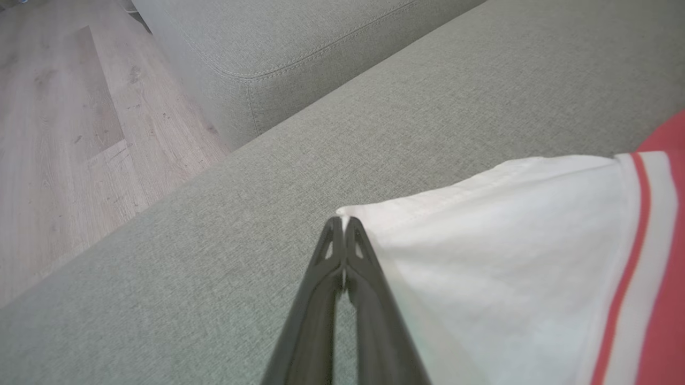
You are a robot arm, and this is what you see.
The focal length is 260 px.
The distance from the camera to the point at (330, 88) comes out to 364 mm.
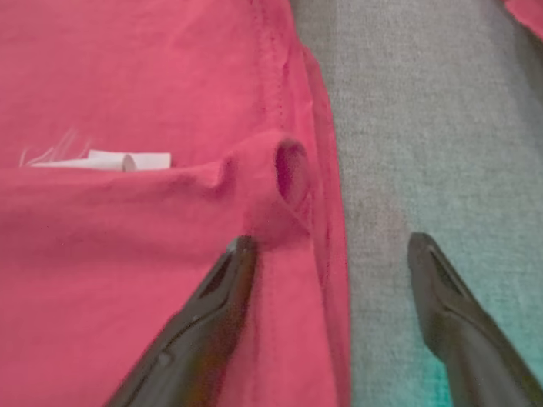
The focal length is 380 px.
The distance from the camera to the small white label near (129, 159) comes out to 119 mm.
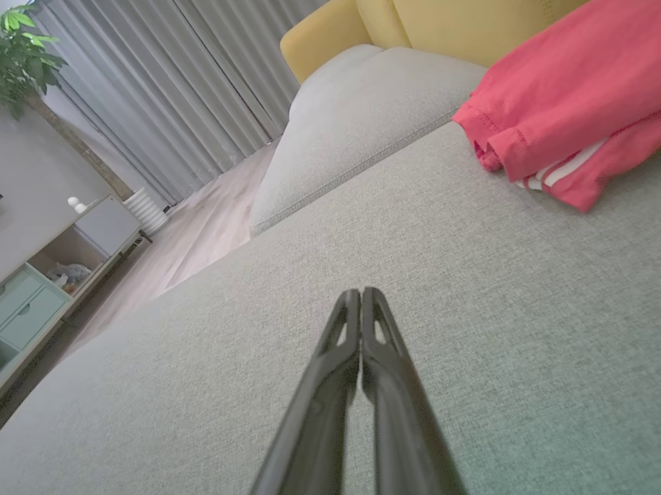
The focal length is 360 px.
The distance from the camera to the garment near (616, 91) comes out to 179 mm.
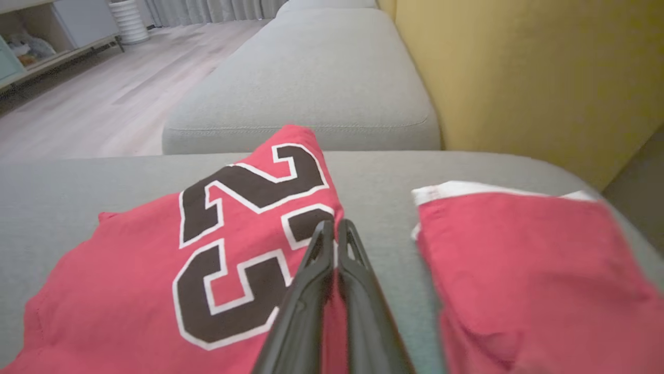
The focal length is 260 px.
The distance from the camera to the point at (335, 136) comes out to 447 mm.
